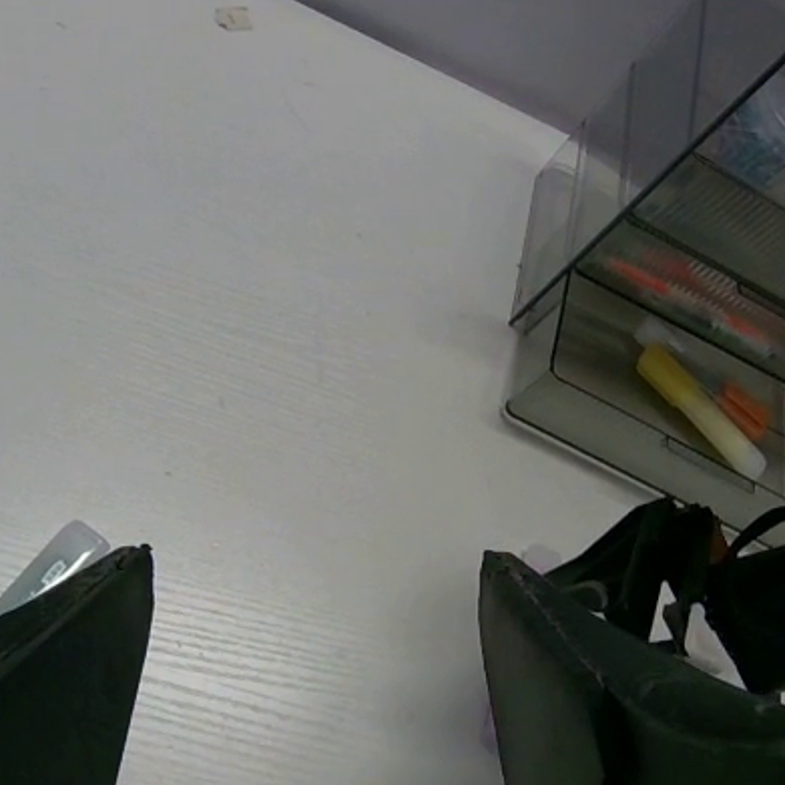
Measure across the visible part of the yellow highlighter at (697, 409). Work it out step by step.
Real size ≈ 12.4 cm
Edges: (643, 351), (759, 475)
Size in the image = √((759 - 643)² + (475 - 351)²) = 170 px
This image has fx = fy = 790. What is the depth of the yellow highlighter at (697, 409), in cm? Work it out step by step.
Distance from the camera = focal length × real size / size in the image = 790 × 12.4 / 170 = 57.6 cm
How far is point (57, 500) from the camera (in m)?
0.365
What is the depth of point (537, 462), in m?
0.491
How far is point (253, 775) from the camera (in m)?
0.351
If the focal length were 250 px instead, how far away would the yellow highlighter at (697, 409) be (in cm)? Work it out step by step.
Distance from the camera = focal length × real size / size in the image = 250 × 12.4 / 170 = 18.2 cm
